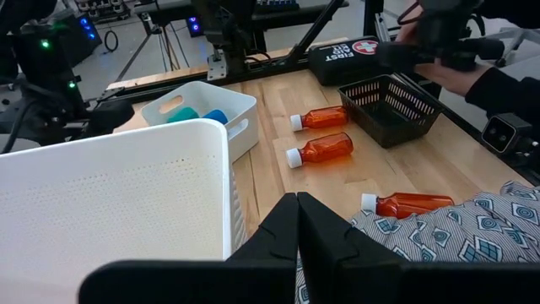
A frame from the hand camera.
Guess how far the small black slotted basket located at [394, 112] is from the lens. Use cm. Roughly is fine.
Depth: 53cm.
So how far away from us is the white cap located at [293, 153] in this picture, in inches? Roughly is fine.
About 17in from the camera.
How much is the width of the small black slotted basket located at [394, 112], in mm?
About 167mm.
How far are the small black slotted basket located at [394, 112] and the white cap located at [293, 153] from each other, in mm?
Straight line: 243mm.
